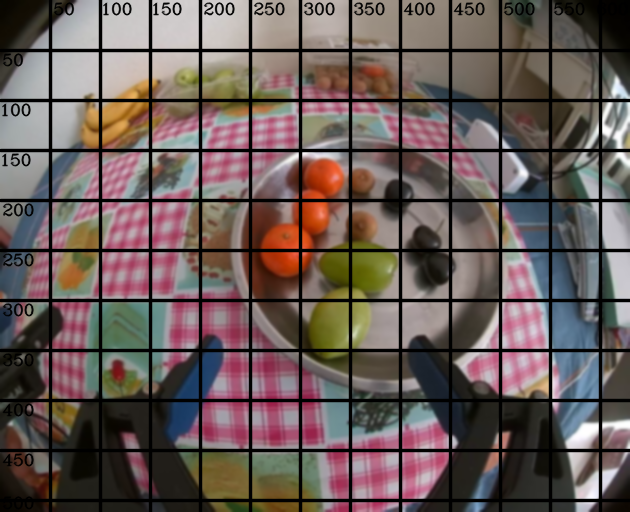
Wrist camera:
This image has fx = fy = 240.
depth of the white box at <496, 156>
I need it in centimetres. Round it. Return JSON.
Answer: {"estimate_cm": 23}
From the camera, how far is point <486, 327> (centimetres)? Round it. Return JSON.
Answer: {"estimate_cm": 14}
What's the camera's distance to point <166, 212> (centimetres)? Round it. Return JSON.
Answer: {"estimate_cm": 22}
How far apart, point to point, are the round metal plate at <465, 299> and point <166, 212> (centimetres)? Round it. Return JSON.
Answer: {"estimate_cm": 31}
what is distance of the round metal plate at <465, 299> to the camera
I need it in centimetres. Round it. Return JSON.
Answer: {"estimate_cm": 18}
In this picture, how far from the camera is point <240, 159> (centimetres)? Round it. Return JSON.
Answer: {"estimate_cm": 26}
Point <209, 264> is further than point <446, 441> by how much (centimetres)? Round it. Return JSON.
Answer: {"estimate_cm": 7}
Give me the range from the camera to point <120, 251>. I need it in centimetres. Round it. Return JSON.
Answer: {"estimate_cm": 21}
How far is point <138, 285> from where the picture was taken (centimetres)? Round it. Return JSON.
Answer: {"estimate_cm": 19}
